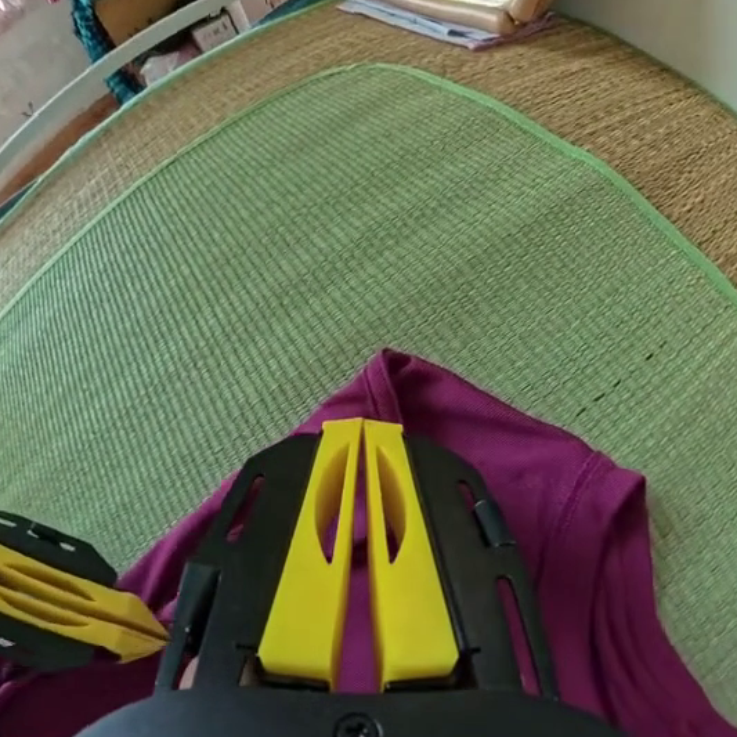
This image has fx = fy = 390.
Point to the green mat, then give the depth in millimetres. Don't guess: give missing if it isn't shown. (x=356, y=219), 272 mm
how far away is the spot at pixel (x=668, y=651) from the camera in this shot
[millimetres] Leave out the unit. 121
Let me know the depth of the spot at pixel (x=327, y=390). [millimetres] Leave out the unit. 222
